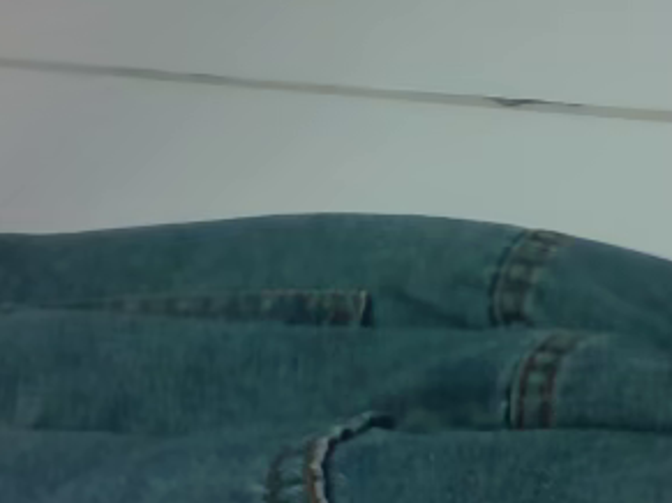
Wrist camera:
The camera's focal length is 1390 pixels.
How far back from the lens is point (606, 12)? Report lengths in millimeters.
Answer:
431 mm
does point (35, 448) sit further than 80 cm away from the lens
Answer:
Nope
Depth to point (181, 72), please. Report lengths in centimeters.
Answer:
47 cm
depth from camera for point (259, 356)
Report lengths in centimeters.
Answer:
32 cm
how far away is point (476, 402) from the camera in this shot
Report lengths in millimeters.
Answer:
269 mm
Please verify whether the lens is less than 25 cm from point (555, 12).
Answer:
Nope
